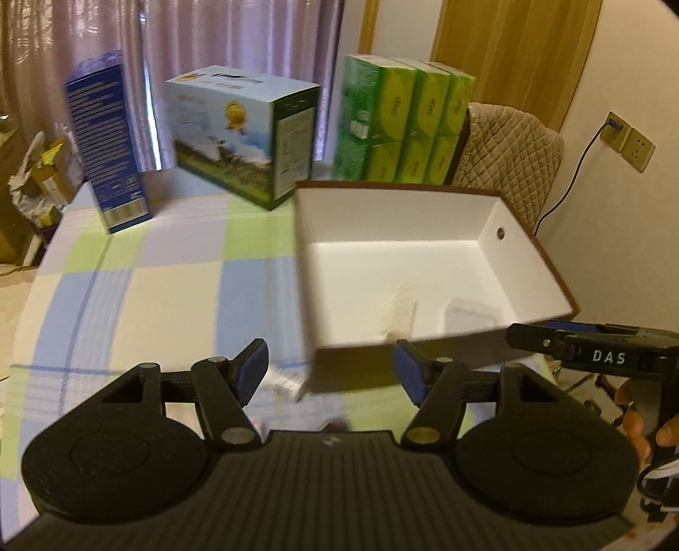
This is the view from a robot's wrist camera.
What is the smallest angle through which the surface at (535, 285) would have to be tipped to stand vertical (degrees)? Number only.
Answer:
2
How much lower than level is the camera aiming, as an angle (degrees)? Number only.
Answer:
49
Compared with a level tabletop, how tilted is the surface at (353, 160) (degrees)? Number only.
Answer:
89
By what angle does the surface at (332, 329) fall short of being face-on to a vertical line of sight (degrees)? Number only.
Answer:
2
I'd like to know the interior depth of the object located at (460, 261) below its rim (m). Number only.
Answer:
0.113
